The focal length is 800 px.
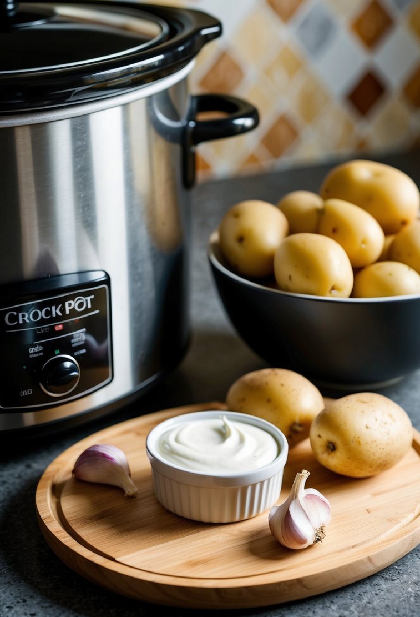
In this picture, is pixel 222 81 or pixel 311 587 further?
pixel 222 81

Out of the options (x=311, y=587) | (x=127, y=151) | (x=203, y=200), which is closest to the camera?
(x=311, y=587)

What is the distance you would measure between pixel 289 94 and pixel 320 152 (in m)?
0.15

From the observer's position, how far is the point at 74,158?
67 centimetres

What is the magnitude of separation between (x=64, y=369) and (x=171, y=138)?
0.80ft

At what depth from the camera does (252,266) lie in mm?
843

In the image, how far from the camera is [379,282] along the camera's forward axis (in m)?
0.79

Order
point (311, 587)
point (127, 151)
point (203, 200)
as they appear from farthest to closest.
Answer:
point (203, 200), point (127, 151), point (311, 587)

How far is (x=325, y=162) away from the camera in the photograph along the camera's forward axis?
5.47 feet

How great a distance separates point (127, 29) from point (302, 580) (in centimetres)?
56

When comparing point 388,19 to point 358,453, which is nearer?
point 358,453

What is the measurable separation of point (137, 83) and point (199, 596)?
0.41 meters

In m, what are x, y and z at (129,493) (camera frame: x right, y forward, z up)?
(-0.07, 0.69, -0.16)

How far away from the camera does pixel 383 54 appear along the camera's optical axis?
1644 mm

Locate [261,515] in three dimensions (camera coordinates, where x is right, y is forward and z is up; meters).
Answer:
(0.04, 0.67, -0.17)

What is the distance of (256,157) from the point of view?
5.28 feet

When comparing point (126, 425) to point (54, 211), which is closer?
point (54, 211)

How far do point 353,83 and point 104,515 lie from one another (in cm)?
122

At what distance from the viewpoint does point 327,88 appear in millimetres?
1617

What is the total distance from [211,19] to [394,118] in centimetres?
98

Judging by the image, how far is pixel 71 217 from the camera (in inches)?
26.9

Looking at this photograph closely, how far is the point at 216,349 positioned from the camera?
1.01m

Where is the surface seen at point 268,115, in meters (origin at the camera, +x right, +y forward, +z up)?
(0.11, 1.58, 0.38)
